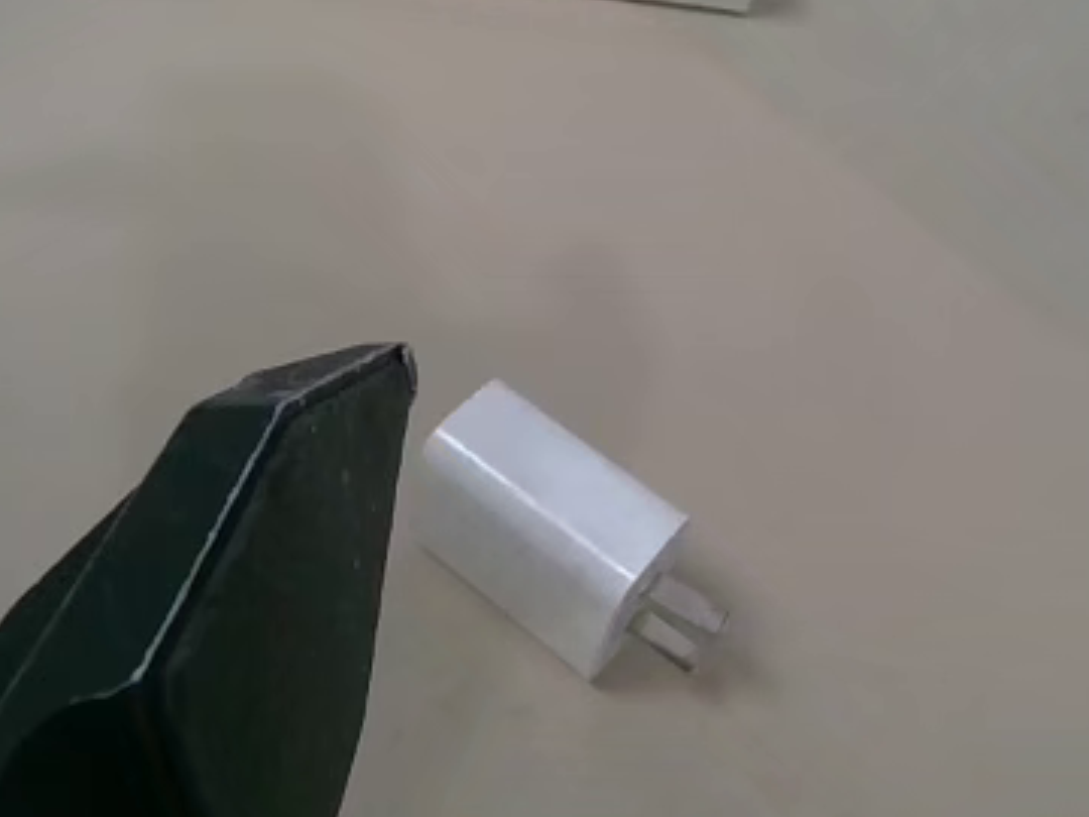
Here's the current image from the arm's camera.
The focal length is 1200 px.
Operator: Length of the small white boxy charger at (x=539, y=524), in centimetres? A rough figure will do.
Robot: approx. 7 centimetres
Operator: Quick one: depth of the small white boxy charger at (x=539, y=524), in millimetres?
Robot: approx. 208 millimetres
